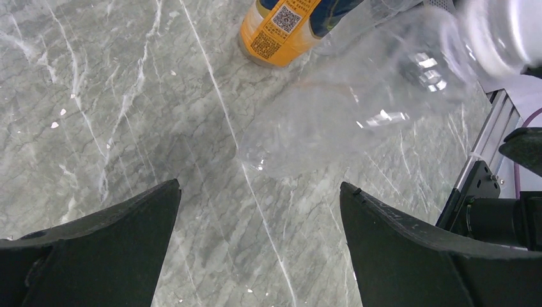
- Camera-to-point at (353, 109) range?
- 33.0 cm
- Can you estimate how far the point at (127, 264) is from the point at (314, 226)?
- 20.9 cm
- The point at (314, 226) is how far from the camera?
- 28.0 cm
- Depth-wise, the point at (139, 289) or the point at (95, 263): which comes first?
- the point at (95, 263)
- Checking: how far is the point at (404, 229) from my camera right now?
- 8.6 cm
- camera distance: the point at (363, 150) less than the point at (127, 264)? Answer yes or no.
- no
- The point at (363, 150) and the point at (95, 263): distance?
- 29.8 cm
